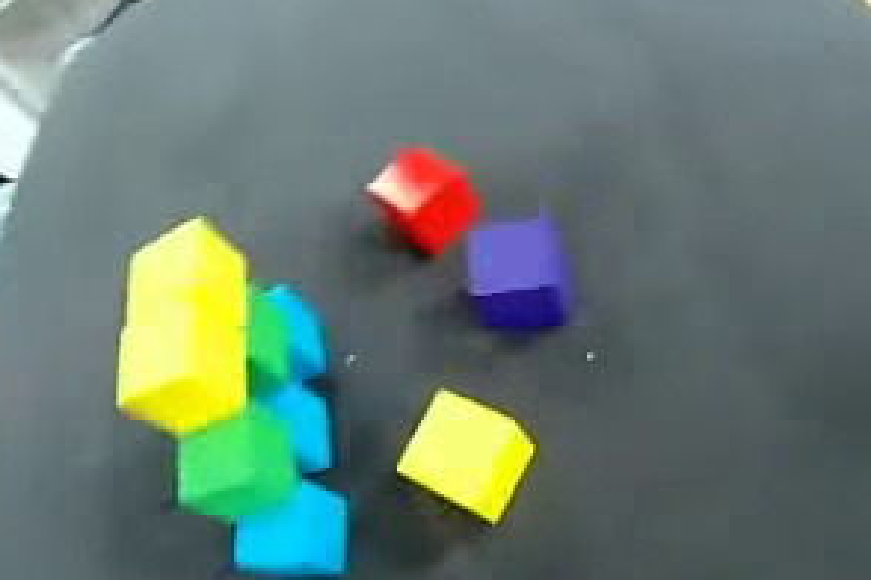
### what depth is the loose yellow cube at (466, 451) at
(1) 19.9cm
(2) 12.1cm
1

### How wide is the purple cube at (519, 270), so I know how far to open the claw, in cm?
3.5cm.

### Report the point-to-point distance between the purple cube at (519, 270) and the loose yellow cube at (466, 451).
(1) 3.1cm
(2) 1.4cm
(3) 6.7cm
3

